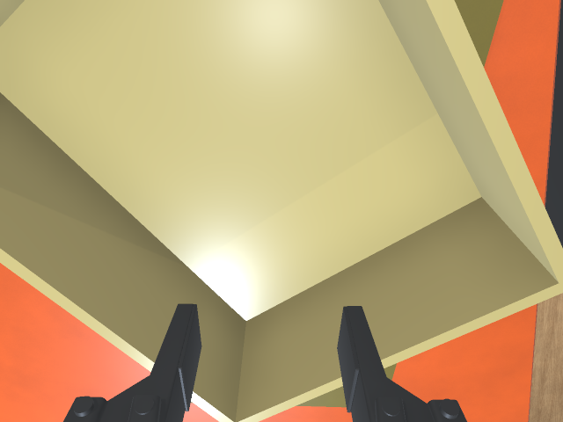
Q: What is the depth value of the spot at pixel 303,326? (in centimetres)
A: 27.1
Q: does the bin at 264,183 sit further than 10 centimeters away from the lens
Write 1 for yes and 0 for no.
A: 1
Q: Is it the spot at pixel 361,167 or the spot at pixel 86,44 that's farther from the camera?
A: spot at pixel 361,167
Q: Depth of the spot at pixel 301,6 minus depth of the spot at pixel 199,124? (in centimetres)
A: -3.2
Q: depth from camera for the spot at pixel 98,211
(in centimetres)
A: 24.1
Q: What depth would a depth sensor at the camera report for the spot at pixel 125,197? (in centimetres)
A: 25.9
